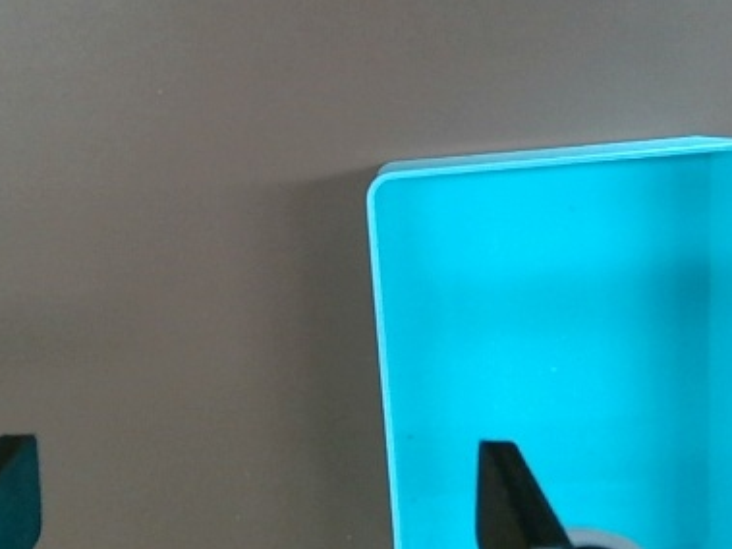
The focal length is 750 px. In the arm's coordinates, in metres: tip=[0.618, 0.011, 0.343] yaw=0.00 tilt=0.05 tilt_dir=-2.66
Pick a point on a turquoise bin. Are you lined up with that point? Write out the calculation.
Turquoise bin: at (593, 306)
Going straight down, the gripper lands at: (317, 201)
Error right in the image ~ 0.187 m
Error up in the image ~ -0.073 m
Image right, in the arm's axes = (cos(yaw), sin(yaw)) = (cos(0.00), sin(0.00)) = (1.000, 0.000)
Image up, in the arm's axes = (-sin(yaw), cos(yaw)) = (0.000, 1.000)
Move = error right * image right + error up * image up = 0.187 * (1.000, 0.000) + (-0.073) * (0.000, 1.000) = (0.187, -0.073) m
New position = tip + move = (0.618, 0.011) + (0.187, -0.073) = (0.805, -0.062) m
Length of the move = sqrt(0.187**2 + (-0.073)**2) = 0.201 m
Lined up (within 0.02 m)? 0.201 >= 0.02, so no
